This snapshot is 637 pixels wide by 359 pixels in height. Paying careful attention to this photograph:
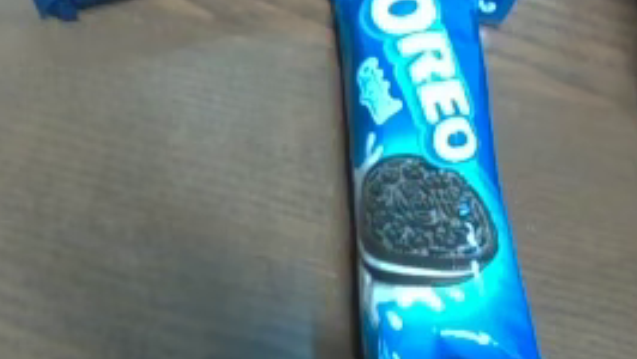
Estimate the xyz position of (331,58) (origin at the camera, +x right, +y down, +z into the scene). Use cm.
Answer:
(0.4, -4.6, 30.4)

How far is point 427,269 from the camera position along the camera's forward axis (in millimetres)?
207

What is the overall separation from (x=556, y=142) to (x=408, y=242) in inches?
4.57

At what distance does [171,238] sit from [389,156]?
7.0 cm

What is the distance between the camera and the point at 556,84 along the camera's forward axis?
324 millimetres

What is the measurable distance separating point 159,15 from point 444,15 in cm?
10.5

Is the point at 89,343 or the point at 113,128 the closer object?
the point at 89,343

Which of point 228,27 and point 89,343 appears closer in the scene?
point 89,343

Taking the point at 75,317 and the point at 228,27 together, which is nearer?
the point at 75,317

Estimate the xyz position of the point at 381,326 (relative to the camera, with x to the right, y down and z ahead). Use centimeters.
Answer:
(1.5, 3.7, 20.3)

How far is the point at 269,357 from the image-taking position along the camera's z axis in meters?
0.222

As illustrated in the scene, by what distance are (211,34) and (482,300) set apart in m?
0.150

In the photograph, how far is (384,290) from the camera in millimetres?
208

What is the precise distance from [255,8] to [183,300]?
135 mm

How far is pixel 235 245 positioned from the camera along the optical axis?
0.794ft

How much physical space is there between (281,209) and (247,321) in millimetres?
43

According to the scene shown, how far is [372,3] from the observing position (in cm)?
28.1

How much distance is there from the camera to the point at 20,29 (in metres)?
0.274

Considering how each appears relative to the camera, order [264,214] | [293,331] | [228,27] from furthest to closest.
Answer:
[228,27] → [264,214] → [293,331]

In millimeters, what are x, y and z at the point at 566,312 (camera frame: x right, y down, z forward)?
(75, 42, 258)

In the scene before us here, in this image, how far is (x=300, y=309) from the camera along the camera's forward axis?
234 millimetres

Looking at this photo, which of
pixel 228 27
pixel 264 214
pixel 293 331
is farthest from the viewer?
pixel 228 27

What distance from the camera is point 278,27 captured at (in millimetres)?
307
